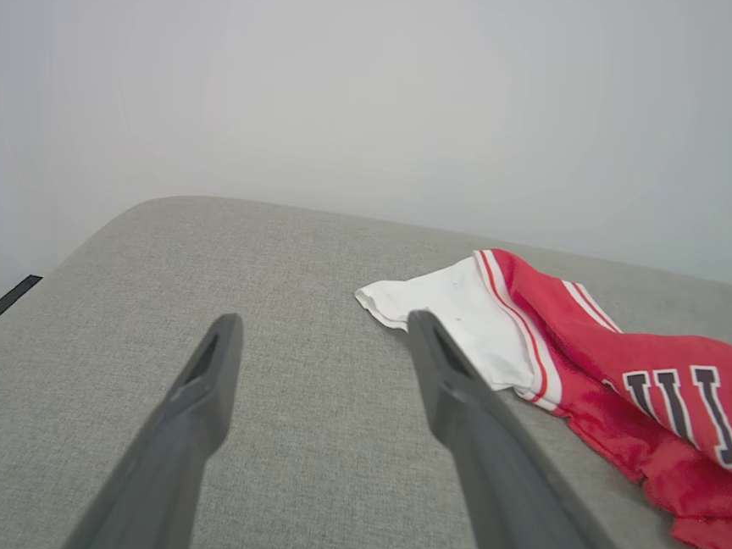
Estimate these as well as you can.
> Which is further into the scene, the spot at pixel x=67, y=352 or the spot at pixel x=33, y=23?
spot at pixel x=33, y=23
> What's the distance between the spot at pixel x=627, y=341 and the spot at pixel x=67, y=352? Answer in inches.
14.8
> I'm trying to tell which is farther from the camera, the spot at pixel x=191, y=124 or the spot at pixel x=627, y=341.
spot at pixel x=191, y=124
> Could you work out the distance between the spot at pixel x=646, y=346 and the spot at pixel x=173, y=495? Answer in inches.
11.9
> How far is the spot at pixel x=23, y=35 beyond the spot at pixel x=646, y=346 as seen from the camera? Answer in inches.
10.1
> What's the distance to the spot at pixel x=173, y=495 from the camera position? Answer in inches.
2.4
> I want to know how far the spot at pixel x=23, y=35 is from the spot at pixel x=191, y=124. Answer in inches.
10.6
